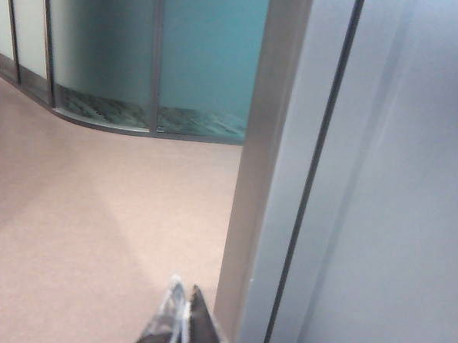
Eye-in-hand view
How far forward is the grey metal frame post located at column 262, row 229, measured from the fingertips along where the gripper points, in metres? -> 0.119 metres
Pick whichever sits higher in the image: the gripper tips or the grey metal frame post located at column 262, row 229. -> the grey metal frame post located at column 262, row 229
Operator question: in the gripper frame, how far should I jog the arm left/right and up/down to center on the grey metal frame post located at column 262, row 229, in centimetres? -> right 3.8 centimetres and down 7.6 centimetres
